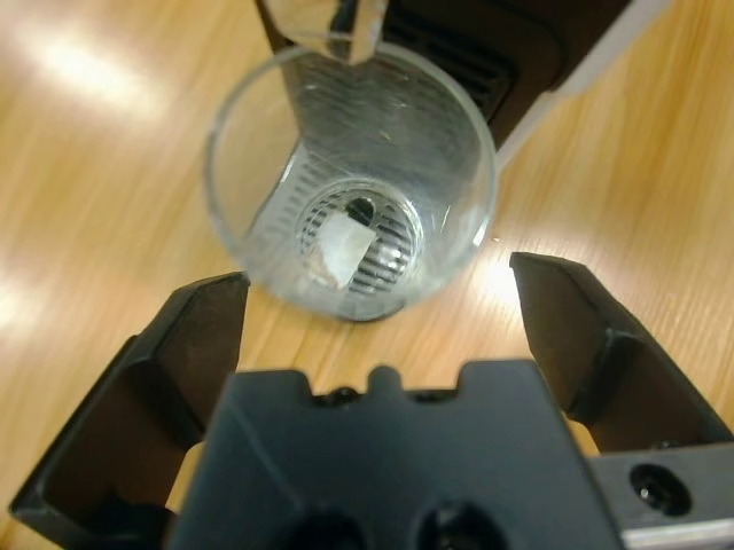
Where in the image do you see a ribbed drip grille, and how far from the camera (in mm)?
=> (384, 254), 169 millimeters
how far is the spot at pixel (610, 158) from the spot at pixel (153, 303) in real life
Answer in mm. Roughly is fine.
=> The distance is about 283 millimeters.
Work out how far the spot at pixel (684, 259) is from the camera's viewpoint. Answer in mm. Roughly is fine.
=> It's about 204 millimeters away.
